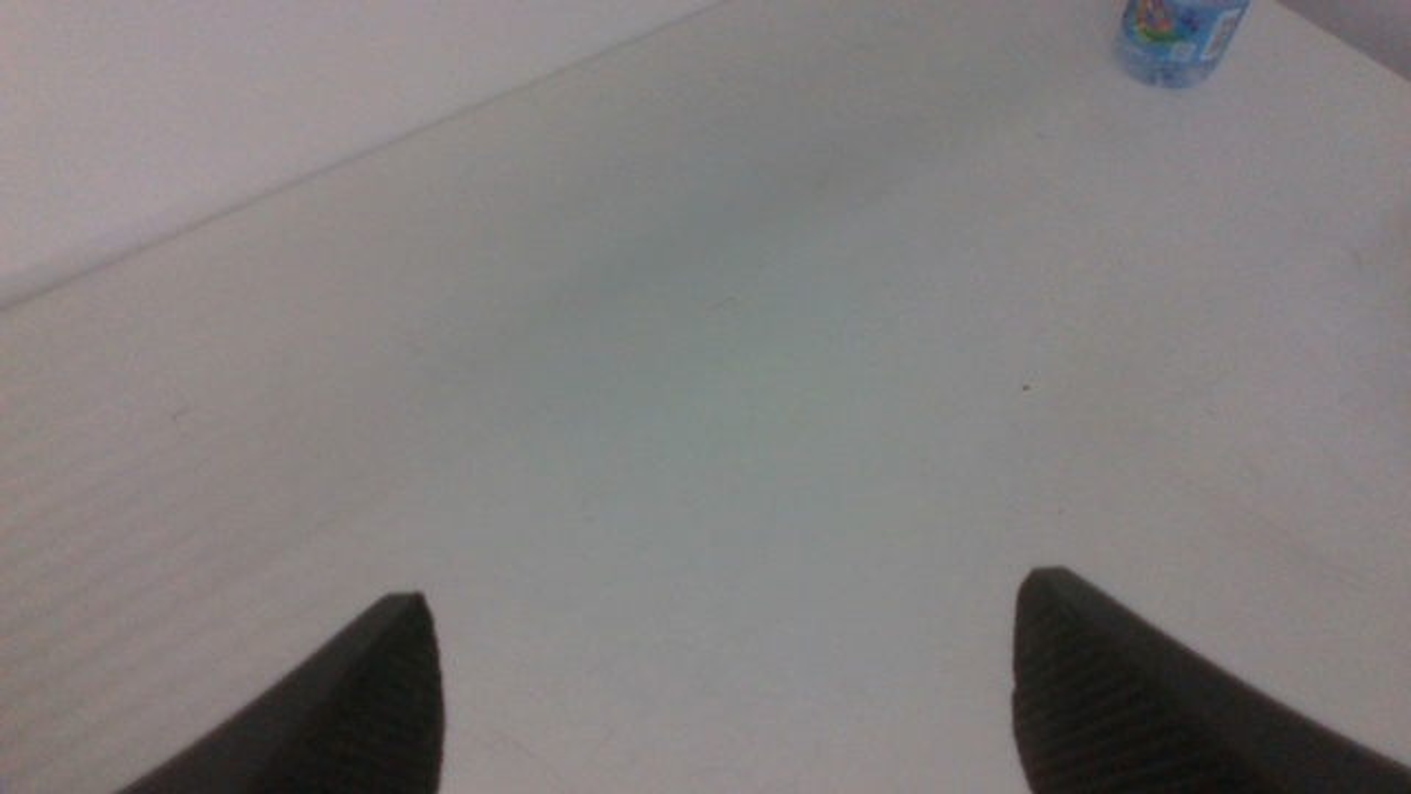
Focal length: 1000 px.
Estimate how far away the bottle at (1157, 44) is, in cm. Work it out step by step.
True size ~ 6.4 cm
Opposite edges: (1116, 44), (1226, 44)
Apparent size = 1226 - 1116 = 110 px
Distance from the camera = focal length * true size / apparent size = 1000 * 6.4 / 110 = 58.2 cm
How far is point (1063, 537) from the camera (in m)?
0.450
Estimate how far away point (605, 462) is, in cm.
47.6
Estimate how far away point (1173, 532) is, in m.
0.451
